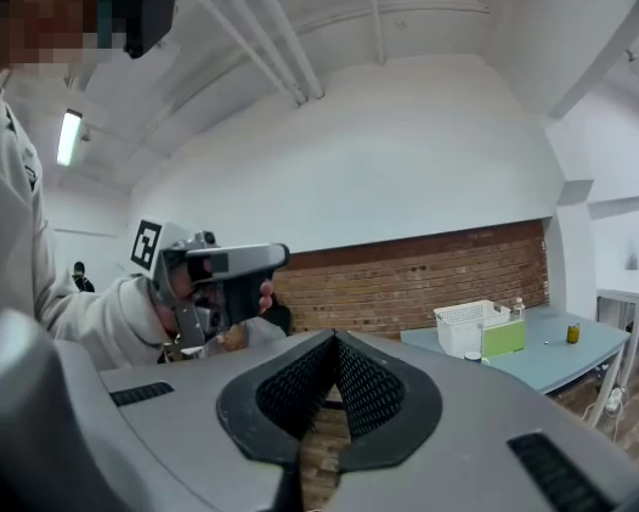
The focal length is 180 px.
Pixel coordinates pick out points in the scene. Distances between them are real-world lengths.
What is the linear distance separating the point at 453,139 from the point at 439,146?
5.24 inches

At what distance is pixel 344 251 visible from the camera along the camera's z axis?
1.335 metres

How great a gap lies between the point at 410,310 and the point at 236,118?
2.463m

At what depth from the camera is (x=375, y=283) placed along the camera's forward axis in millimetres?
1259

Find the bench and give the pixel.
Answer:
(541, 363)

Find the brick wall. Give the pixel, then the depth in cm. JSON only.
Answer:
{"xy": [431, 275], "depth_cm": 112.3}

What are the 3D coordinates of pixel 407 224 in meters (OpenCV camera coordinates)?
(0.551, -0.194, 1.059)

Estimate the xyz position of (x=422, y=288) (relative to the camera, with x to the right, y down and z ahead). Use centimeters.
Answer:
(70.0, 23.6, 114.7)

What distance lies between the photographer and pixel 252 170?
149.2cm

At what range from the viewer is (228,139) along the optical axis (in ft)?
5.333

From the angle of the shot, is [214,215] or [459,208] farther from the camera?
[214,215]

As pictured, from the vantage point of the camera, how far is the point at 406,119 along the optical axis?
1.036 meters

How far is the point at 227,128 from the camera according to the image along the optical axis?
1.647 meters

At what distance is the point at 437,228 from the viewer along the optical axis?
0.992m

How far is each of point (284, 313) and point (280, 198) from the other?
89.7 centimetres

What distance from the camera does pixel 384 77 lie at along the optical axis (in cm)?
107.3

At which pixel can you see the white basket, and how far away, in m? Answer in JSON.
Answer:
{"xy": [471, 326], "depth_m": 0.651}

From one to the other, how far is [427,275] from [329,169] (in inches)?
40.07

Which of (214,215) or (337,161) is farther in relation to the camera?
(214,215)
